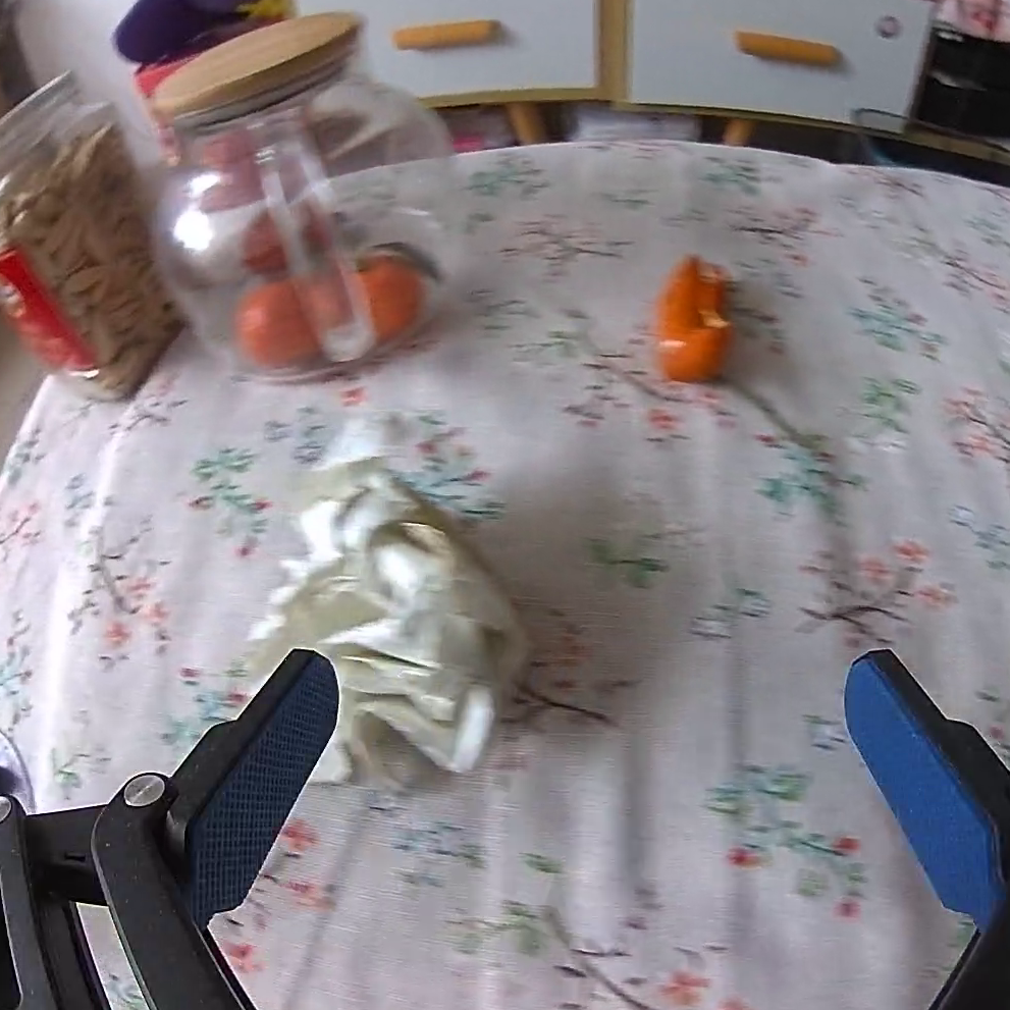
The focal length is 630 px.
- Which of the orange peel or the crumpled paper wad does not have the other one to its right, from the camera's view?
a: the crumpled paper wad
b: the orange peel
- b
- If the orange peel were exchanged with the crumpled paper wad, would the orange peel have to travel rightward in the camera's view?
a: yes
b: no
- b
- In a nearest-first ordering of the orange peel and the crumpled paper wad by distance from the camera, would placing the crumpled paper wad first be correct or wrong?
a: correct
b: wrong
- a
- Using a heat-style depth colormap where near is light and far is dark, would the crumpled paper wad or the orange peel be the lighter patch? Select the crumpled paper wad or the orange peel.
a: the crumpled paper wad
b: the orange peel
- a
